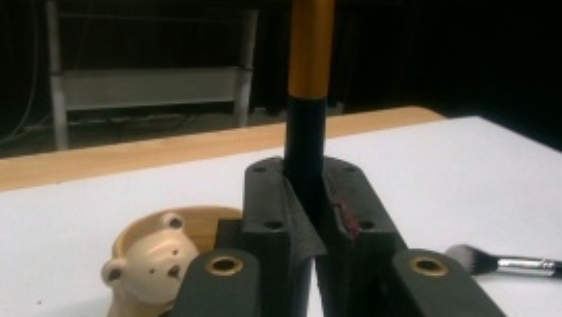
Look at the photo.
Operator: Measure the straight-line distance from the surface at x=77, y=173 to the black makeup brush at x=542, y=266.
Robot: 39.8 cm.
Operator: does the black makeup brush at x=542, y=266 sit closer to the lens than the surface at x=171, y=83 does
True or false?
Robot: True.
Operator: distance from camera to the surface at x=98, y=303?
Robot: 25.5 cm.
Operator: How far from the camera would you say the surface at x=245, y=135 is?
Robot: 55.5 cm.
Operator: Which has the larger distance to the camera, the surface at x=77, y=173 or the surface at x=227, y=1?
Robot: The surface at x=227, y=1.
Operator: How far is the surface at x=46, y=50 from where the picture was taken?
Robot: 144.9 cm.
